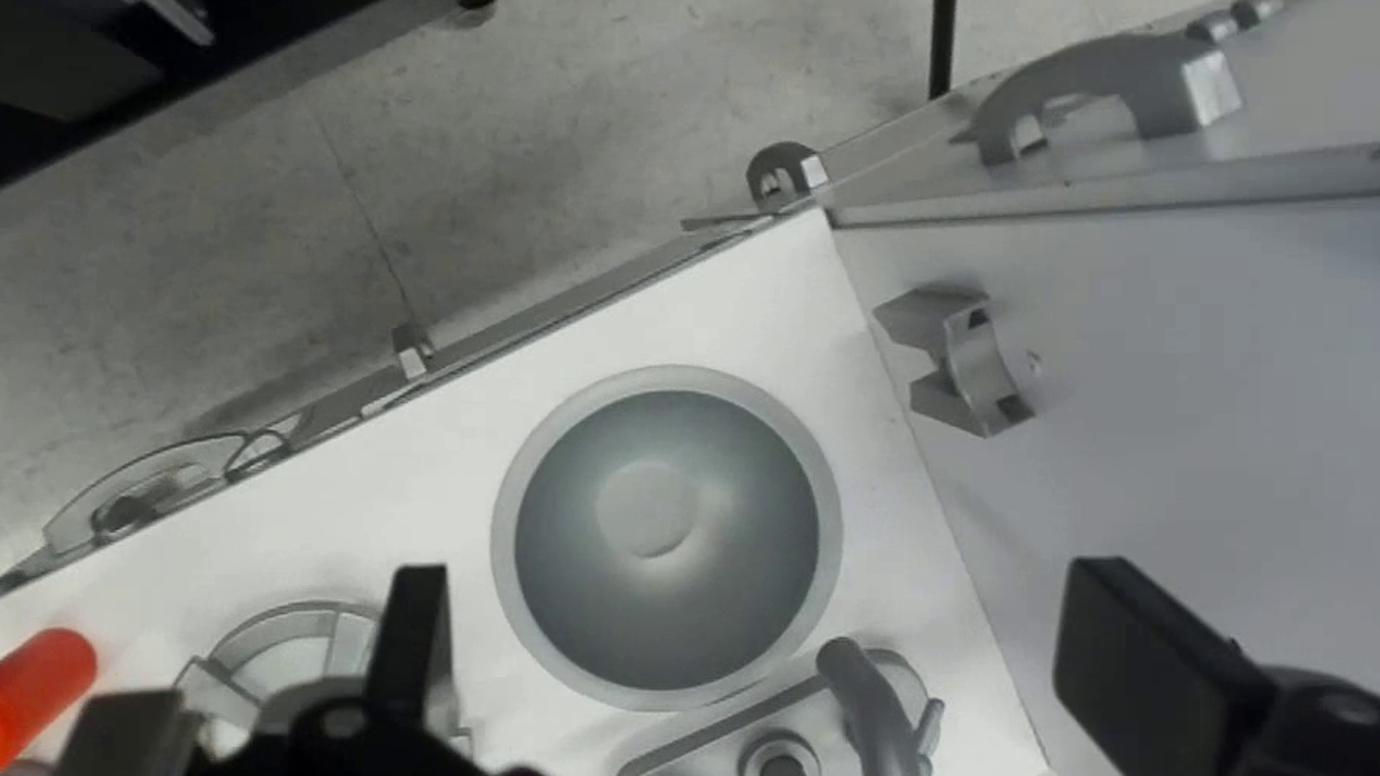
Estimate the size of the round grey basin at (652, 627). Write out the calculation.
Physical size ≈ 16.6 cm
Edge pixels: (542, 665), (792, 414)
Size in pixels = √((792 − 542)² + (665 − 414)²) = 354 px
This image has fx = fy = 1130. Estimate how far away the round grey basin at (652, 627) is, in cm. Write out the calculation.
Distance from the camera = focal length × physical size / size in pixels = 1130 × 16.6 / 354 = 53.0 cm
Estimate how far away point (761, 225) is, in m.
0.51
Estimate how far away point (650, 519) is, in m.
0.55
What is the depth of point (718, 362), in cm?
51.6
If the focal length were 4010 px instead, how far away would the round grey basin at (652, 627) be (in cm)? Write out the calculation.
Distance from the camera = focal length × physical size / size in pixels = 4010 × 16.6 / 354 = 188.0 cm
